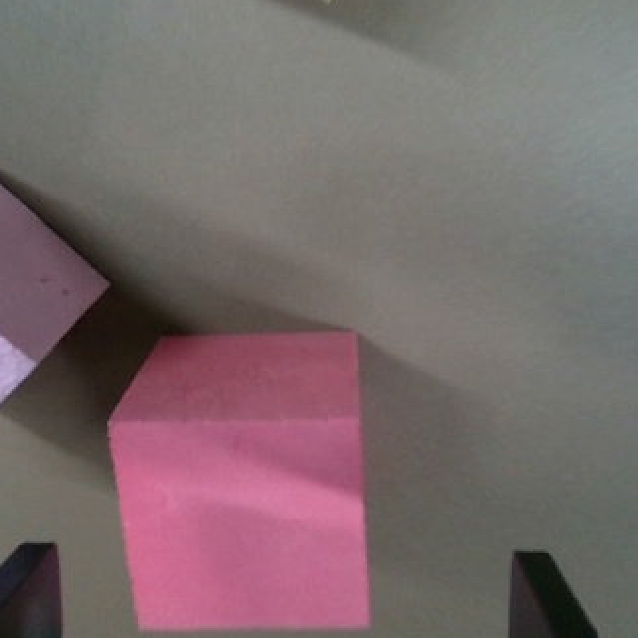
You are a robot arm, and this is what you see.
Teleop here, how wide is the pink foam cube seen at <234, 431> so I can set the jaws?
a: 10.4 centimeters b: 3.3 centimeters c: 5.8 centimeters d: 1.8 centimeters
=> c
